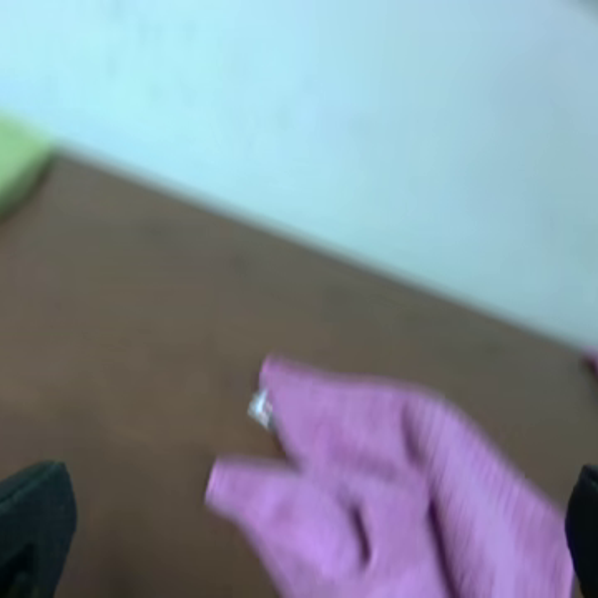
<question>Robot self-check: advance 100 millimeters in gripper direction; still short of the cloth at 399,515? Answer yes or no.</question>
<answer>Yes.</answer>
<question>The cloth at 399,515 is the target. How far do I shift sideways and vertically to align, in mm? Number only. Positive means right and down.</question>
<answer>(53, 205)</answer>
